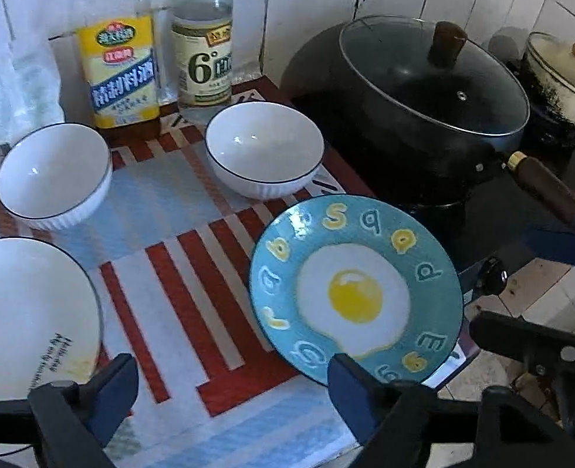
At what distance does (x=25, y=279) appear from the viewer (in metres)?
0.346

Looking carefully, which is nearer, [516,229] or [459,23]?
[516,229]

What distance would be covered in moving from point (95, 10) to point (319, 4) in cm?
31.1

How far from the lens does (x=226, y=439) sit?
312mm

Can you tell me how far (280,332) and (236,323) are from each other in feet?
0.139

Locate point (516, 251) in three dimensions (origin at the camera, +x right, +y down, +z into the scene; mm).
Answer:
(319, 20, 554)

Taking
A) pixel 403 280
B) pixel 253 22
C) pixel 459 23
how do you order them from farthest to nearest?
pixel 459 23 → pixel 253 22 → pixel 403 280

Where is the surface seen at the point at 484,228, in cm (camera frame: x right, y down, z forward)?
(26.3, -1.1, 54.6)

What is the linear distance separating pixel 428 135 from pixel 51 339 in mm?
408

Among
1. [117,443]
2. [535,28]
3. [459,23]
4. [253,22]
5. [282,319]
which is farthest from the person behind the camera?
[535,28]

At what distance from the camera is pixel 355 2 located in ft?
1.854

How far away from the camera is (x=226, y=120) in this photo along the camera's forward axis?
441mm

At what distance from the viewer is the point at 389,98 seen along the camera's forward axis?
427mm

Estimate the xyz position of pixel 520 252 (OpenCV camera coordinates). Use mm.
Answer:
(332, 21, 564)

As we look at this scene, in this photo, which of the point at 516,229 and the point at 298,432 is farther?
the point at 516,229

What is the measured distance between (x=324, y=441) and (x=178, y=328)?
0.155 m

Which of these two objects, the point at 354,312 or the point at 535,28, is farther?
the point at 535,28

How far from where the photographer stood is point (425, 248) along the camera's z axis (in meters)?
0.421

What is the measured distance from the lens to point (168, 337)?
0.354 meters

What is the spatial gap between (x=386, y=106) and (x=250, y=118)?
14.3 cm

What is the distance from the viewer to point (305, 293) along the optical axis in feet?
1.282

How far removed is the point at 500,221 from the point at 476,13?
1.449 ft

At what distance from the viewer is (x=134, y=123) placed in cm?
45.4
